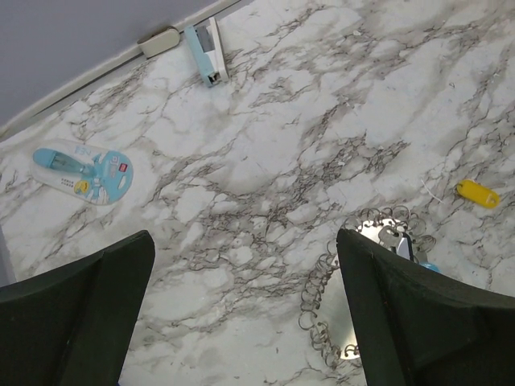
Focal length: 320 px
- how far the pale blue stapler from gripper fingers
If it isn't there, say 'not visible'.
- 39.0 cm
